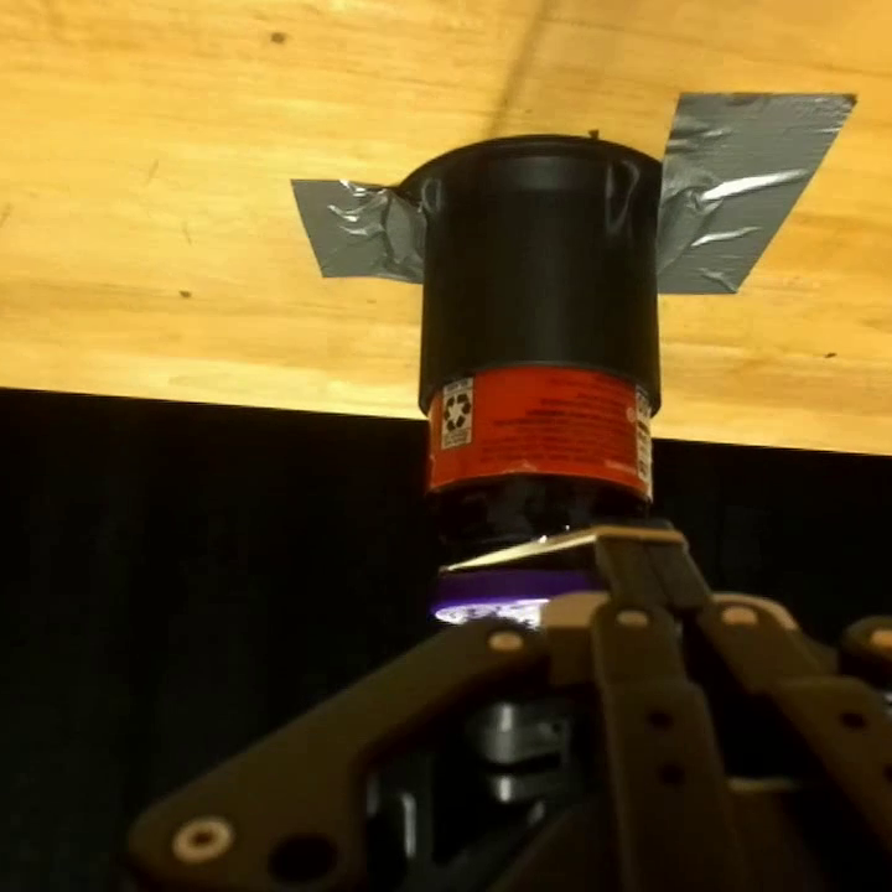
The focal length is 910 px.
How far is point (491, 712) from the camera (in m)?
0.113
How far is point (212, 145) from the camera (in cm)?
27.9
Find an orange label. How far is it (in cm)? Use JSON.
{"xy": [529, 419], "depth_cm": 26.3}
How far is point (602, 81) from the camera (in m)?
0.244
